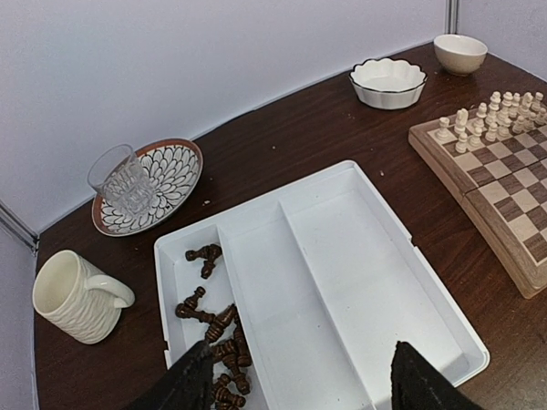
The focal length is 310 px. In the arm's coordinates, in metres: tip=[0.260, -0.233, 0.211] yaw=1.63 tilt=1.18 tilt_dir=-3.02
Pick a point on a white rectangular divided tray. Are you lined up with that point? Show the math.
White rectangular divided tray: at (325, 275)
Where the gripper would land if lowered vertically: (336, 405)
Gap right in the image ≈ -0.006 m
Gap up in the image ≈ 0.137 m
Image right, in the arm's axes = (cos(yaw), sin(yaw)) = (cos(1.63), sin(1.63)) = (-0.059, 0.998)
Image up, in the arm's axes = (-sin(yaw), cos(yaw)) = (-0.998, -0.059)
Move = gap right × image right + gap up × image up = -0.006 × (-0.059, 0.998) + 0.137 × (-0.998, -0.059) = (-0.136, -0.014) m
Goal = tip + move = (0.260, -0.233) + (-0.136, -0.014) = (0.124, -0.247) m
Length of the move = √((-0.136)² + (-0.014)²) = 0.137 m
Lined up (within 0.02 m)? 0.137 ≥ 0.02, so no
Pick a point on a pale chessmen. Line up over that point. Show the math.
Pale chessmen: at (442, 132)
Where the gripper would land if lowered vertically: (336, 405)
Gap right in the image ≈ 0.176 m
Gap up in the image ≈ 0.313 m
Image right, in the arm's axes = (cos(yaw), sin(yaw)) = (cos(1.63), sin(1.63)) = (-0.059, 0.998)
Image up, in the arm's axes = (-sin(yaw), cos(yaw)) = (-0.998, -0.059)
Move = gap right × image right + gap up × image up = 0.176 × (-0.059, 0.998) + 0.313 × (-0.998, -0.059) = (-0.323, 0.157) m
Goal = tip + move = (0.260, -0.233) + (-0.323, 0.157) = (-0.063, -0.076) m
Length of the move = √((-0.323)² + 0.157²) = 0.359 m
Lined up already (within 0.02 m)? 0.359 ≥ 0.02, so no
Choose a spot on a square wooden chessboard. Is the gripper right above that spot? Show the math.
Square wooden chessboard: at (517, 184)
Where the gripper would land if lowered vertically: (336, 405)
Gap right in the image ≈ 0.252 m
Gap up in the image ≈ 0.211 m
Image right, in the arm's axes = (cos(yaw), sin(yaw)) = (cos(1.63), sin(1.63)) = (-0.059, 0.998)
Image up, in the arm's axes = (-sin(yaw), cos(yaw)) = (-0.998, -0.059)
Move = gap right × image right + gap up × image up = 0.252 × (-0.059, 0.998) + 0.211 × (-0.998, -0.059) = (-0.225, 0.239) m
Goal = tip + move = (0.260, -0.233) + (-0.225, 0.239) = (0.035, 0.006) m
Length of the move = √((-0.225)² + 0.239²) = 0.328 m
Lined up (within 0.02 m)? 0.328 ≥ 0.02, so no
